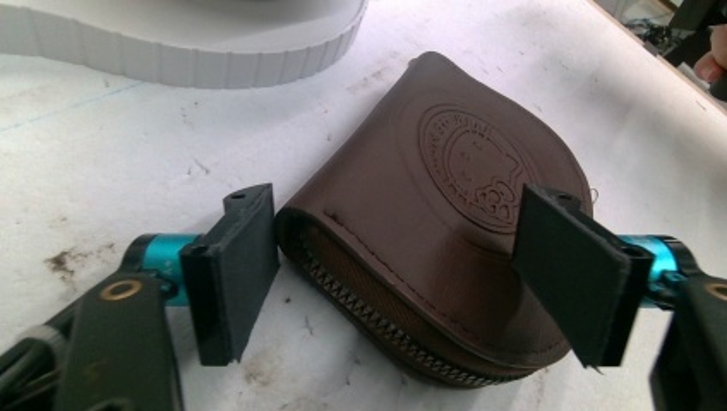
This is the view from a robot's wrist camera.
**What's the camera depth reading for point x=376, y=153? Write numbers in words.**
four inches

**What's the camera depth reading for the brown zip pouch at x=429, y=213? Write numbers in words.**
four inches

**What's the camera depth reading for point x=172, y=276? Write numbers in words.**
three inches

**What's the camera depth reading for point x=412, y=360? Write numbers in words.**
four inches

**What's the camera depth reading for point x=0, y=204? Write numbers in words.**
three inches

